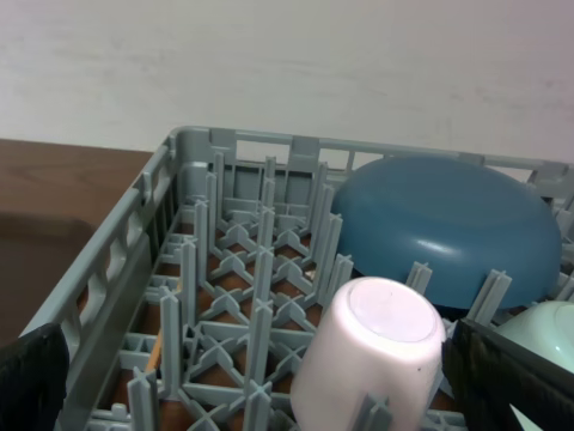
* **the surface at (285, 274) depth estimate:** 0.369 m
* **camera depth of the surface at (482, 199):** 0.345 m
* **nearest pick (the surface at (322, 155), the surface at (451, 272)):** The surface at (451, 272)
* **d_depth(the surface at (504, 31), the surface at (205, 145)):** 0.100 m
* **the surface at (517, 133) depth:** 0.614 m
